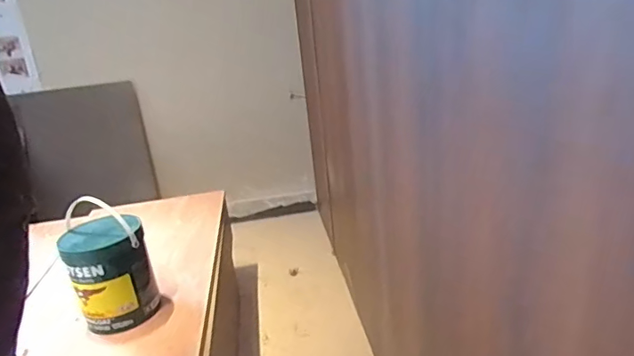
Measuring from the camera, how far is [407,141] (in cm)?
79.0

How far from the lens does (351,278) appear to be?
164.1 centimetres

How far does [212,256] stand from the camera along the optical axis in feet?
4.26

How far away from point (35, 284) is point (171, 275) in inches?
14.66

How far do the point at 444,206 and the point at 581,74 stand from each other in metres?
0.33

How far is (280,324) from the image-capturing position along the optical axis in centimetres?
157.5

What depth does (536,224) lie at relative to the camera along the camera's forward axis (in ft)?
1.42

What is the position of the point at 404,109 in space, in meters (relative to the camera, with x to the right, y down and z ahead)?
(0.138, -0.108, 0.783)

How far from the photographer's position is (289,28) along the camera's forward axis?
2356mm

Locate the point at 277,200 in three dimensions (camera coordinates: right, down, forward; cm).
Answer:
(-19.0, 10.9, 240.1)

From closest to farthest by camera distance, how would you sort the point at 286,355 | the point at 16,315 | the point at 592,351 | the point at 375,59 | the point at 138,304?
the point at 592,351
the point at 16,315
the point at 375,59
the point at 138,304
the point at 286,355

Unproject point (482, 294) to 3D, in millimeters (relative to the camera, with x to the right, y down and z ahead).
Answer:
(191, 135, 578)

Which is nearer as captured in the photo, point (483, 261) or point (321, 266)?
point (483, 261)

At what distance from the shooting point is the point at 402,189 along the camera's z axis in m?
0.86

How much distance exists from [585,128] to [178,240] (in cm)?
126.6

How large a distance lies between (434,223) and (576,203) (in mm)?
346

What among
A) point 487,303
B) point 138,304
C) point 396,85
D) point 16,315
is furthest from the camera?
point 138,304

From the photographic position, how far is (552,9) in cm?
37.5

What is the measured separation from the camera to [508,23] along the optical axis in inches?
17.32

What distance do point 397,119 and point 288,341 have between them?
89.8cm

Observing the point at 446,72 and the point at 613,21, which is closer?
the point at 613,21

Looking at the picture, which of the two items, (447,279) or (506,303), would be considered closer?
(506,303)

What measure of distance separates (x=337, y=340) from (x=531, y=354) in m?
1.02
